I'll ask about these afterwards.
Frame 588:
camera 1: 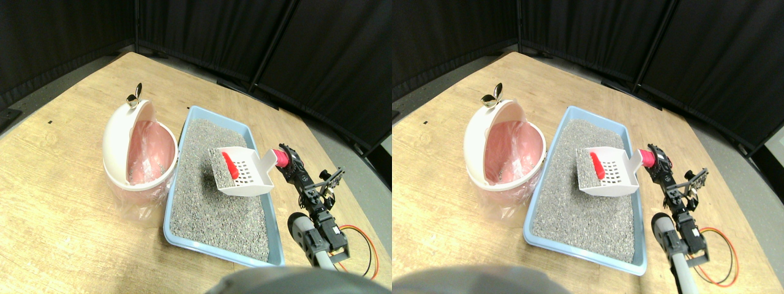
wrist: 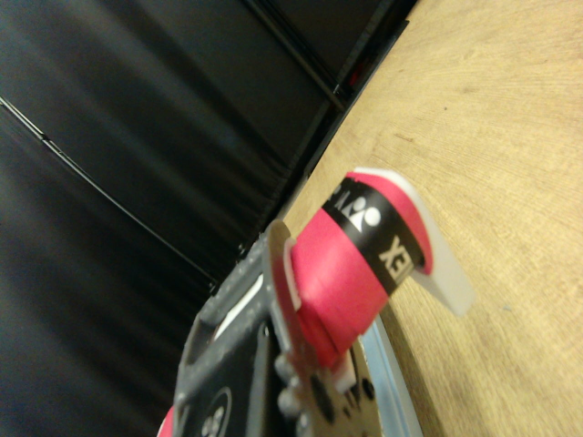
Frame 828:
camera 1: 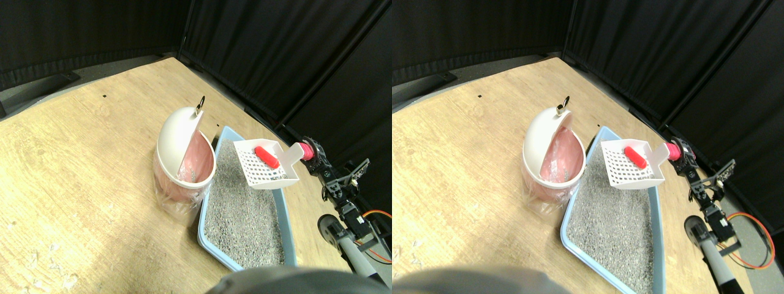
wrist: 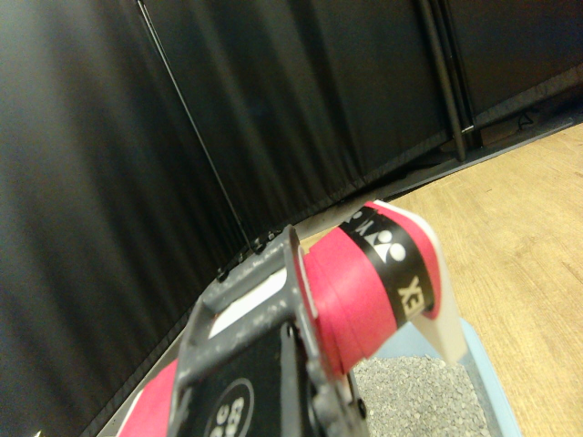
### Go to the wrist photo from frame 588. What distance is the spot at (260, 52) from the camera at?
0.631 m.

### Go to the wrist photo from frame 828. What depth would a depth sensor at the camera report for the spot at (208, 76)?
0.666 m.

